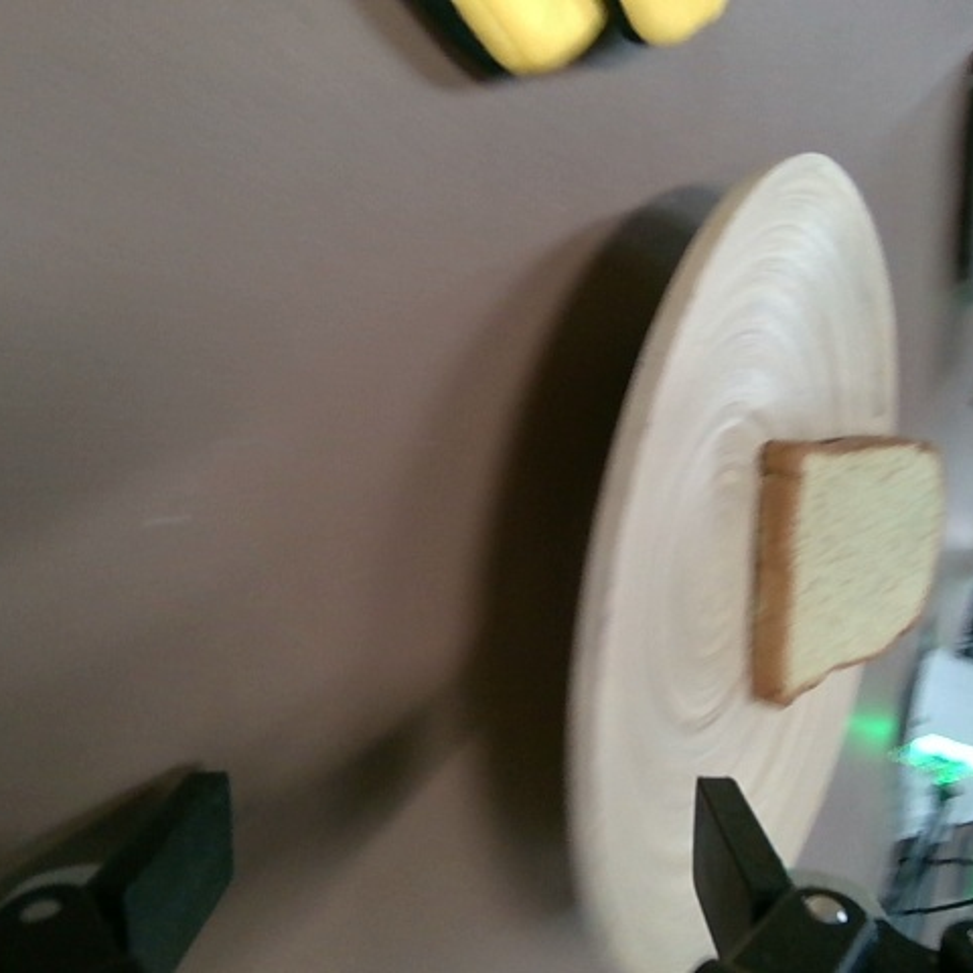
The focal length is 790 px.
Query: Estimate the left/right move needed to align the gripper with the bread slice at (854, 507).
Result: It comes to 14.4 cm to the right.
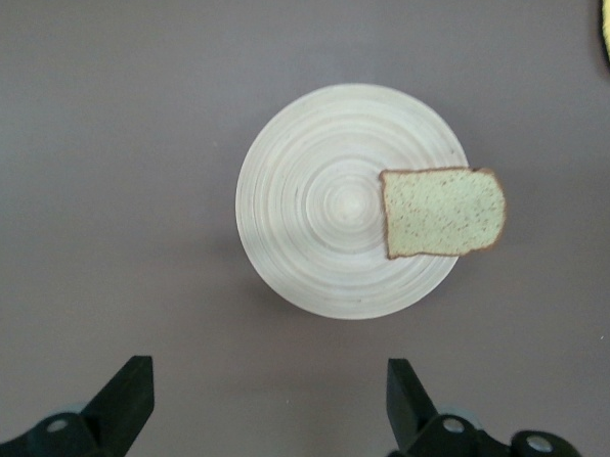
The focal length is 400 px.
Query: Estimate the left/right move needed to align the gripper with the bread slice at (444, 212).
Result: It comes to 18.9 cm to the right.
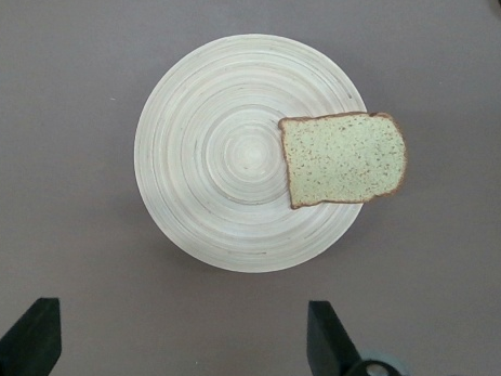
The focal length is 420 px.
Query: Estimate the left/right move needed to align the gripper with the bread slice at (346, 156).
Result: It comes to 17.0 cm to the right.
